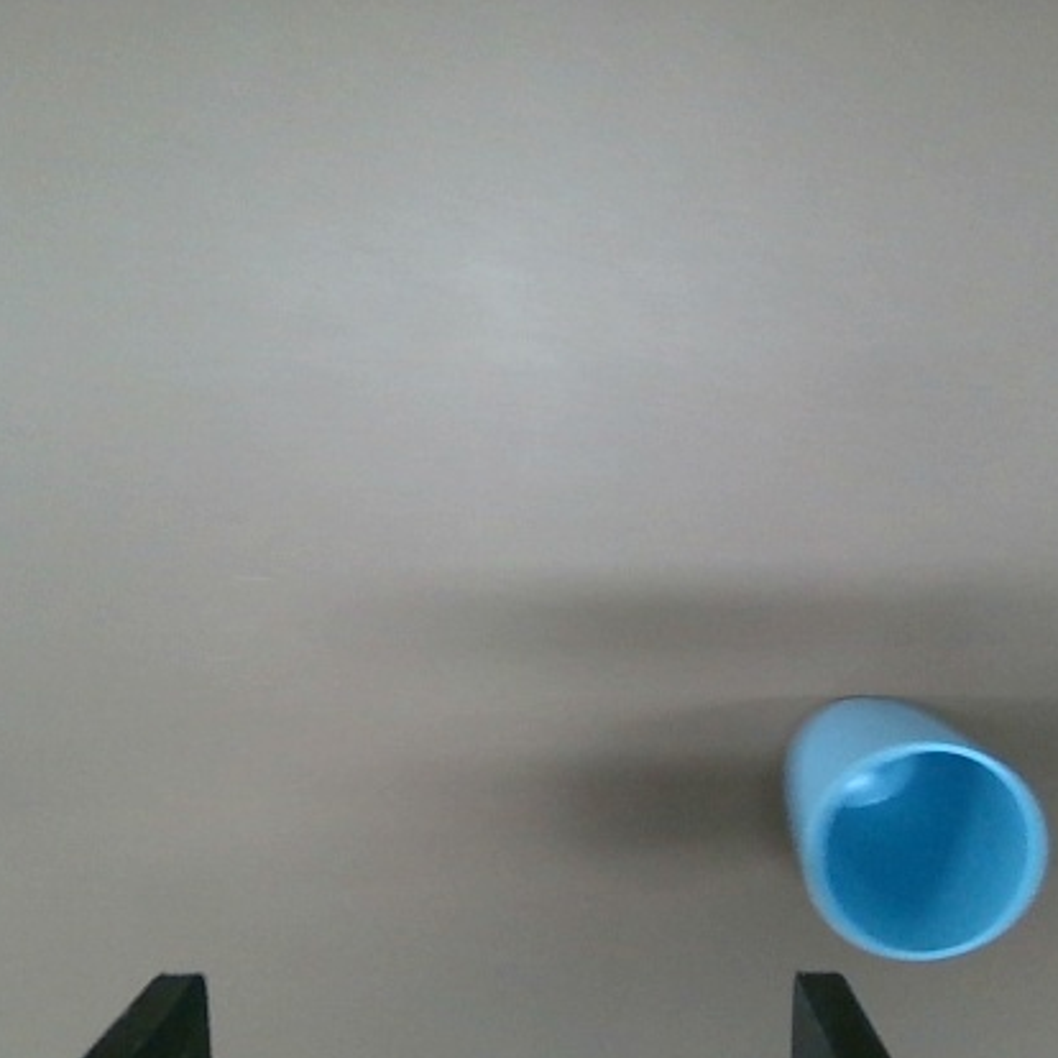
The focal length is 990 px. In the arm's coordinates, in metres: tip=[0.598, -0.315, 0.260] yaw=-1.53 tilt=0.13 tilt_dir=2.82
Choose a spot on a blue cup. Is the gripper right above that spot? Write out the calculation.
Blue cup: at (918, 826)
Going straight down, the gripper lands at: (570, 631)
Offset right in the image ≈ 0.142 m
Offset up in the image ≈ -0.073 m
Image right, in the arm's axes = (cos(yaw), sin(yaw)) = (cos(-1.53), sin(-1.53)) = (0.041, -0.999)
Image up, in the arm's axes = (-sin(yaw), cos(yaw)) = (0.999, 0.041)
Move = offset right × image right + offset up × image up = 0.142 × (0.041, -0.999) + (-0.073) × (0.999, 0.041) = (-0.067, -0.145) m
Target = tip + move = (0.598, -0.315) + (-0.067, -0.145) = (0.531, -0.460) m
Distance to move = √((-0.067)² + (-0.145)²) = 0.160 m
Lined up (within 0.02 m)? 0.160 ≥ 0.02, so no
